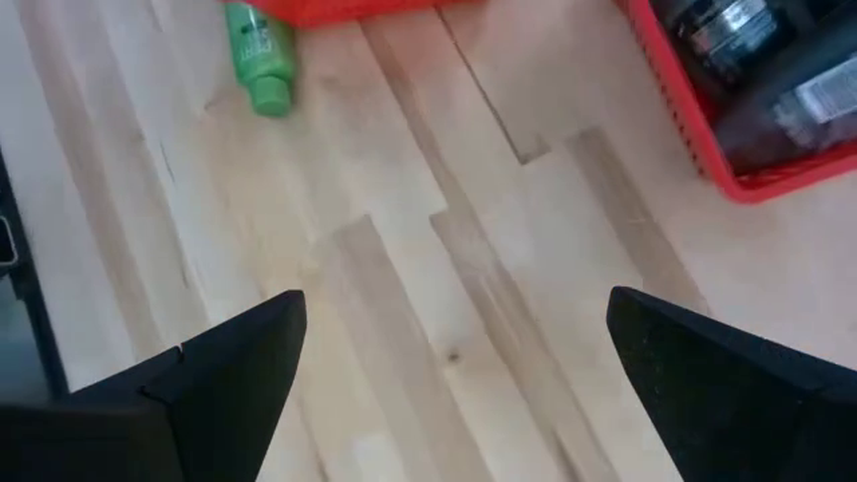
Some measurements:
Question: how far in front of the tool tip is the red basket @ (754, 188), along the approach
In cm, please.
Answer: 5.0 cm.

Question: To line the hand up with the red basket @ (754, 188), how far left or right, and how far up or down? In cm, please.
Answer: Right by 10.3 cm / up by 2.0 cm.

